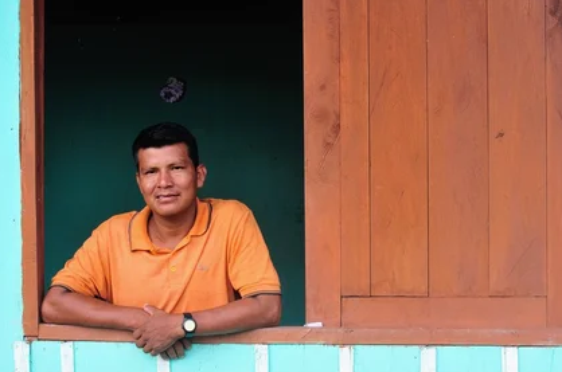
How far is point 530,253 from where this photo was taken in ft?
11.4

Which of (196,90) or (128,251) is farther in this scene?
(196,90)

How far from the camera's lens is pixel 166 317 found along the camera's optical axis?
11.0 ft

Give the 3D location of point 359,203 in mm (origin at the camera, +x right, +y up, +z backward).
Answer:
(293, -65, -3496)

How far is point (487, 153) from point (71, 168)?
129 inches

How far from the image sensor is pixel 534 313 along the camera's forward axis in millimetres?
3486

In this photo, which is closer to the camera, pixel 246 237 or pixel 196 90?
pixel 246 237

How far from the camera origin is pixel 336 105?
11.4 ft

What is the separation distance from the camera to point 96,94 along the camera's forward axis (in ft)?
19.6

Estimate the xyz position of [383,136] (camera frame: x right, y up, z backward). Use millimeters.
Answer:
(382, 185, -3477)

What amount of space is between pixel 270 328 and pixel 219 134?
2630mm

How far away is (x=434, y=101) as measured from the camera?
3.46m

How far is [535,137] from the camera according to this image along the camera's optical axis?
3.45 m

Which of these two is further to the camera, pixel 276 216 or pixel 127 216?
pixel 276 216

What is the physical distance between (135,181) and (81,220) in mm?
428

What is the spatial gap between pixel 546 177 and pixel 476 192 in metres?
0.26

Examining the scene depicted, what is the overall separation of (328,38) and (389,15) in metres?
0.24

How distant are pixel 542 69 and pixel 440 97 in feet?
1.28

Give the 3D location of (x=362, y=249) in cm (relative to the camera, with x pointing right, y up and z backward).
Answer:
(30, -24, -351)

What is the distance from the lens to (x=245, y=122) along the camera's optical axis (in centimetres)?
593

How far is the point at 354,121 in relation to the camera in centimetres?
348
